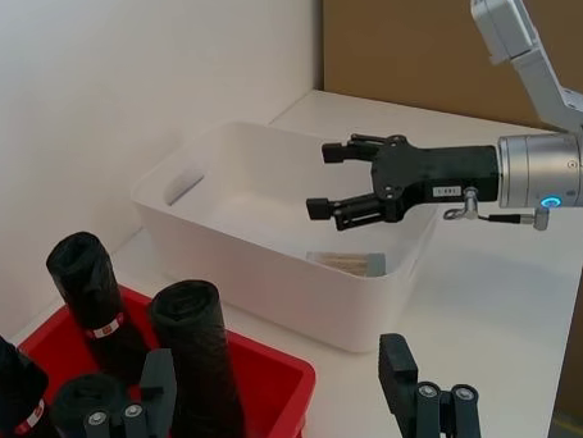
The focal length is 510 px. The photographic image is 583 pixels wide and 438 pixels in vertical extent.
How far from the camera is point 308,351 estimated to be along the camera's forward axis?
19.69 inches

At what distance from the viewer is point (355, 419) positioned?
446 millimetres

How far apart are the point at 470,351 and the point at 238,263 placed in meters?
0.237

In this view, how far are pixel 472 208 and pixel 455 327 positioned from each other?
0.169 meters

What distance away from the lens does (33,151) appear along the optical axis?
489 millimetres

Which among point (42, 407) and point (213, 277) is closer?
point (42, 407)

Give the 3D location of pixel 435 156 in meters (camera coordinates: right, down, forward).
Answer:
(0.118, -0.052, 0.426)

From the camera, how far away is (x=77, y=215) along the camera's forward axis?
1.845ft

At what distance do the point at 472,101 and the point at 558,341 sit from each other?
473 mm

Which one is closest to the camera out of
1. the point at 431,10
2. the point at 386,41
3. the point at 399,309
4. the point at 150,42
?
the point at 399,309

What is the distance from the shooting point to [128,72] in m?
0.573

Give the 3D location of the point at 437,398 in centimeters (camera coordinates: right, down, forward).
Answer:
(4.3, 5.3, 15.4)

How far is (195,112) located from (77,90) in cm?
20.7

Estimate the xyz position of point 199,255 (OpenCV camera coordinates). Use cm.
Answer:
(-9.4, 3.7, 51.2)

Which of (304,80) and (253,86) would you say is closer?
(253,86)

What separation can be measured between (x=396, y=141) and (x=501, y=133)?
449mm

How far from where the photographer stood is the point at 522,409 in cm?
45.4

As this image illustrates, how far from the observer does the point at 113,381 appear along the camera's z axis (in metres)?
0.288

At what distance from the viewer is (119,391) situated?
0.282 metres

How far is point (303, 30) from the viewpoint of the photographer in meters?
0.902

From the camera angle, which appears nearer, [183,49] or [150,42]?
[150,42]

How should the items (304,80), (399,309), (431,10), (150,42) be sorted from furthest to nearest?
1. (304,80)
2. (431,10)
3. (150,42)
4. (399,309)

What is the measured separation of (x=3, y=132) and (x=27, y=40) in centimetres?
9.0
